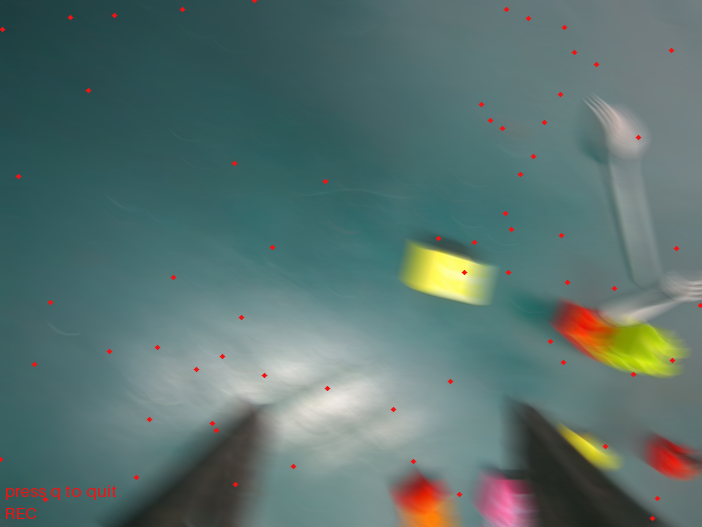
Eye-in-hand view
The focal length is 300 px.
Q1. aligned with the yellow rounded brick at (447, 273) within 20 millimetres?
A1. no

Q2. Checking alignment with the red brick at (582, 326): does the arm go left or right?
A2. right

